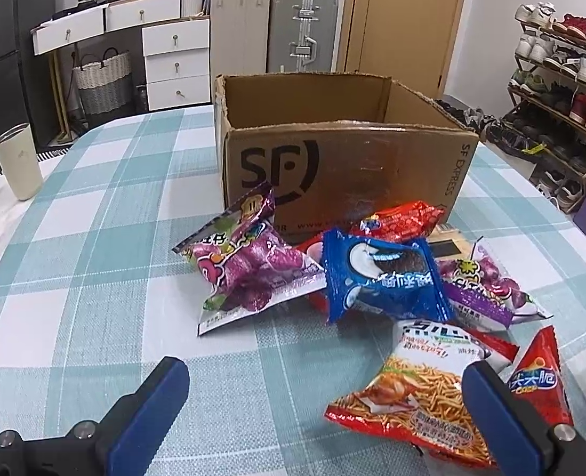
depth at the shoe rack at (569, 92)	1.44 metres
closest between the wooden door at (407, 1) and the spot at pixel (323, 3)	the spot at pixel (323, 3)
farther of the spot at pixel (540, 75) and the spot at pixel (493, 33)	the spot at pixel (493, 33)
